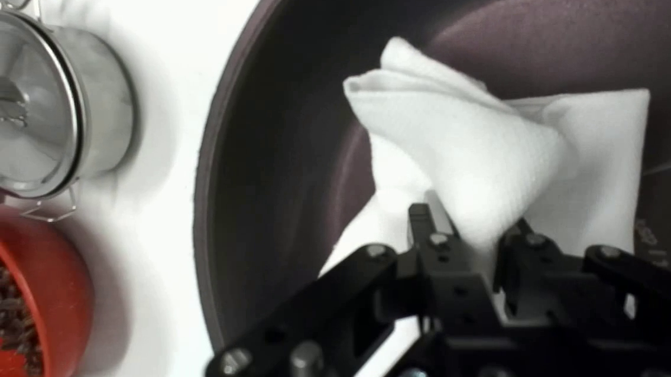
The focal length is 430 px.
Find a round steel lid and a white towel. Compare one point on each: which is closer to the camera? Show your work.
Round steel lid: pixel (38, 90), depth ≈ 22.7 cm
White towel: pixel (534, 157), depth ≈ 14.1 cm
Compare the depths: 14.1 < 22.7
Closer to the camera: white towel
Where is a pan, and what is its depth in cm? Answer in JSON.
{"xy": [550, 25], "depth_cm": 17.3}
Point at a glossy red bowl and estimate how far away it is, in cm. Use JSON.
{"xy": [40, 257], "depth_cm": 25.8}
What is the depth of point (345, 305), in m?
0.10
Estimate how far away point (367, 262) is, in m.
0.12
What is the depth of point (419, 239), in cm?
13.0
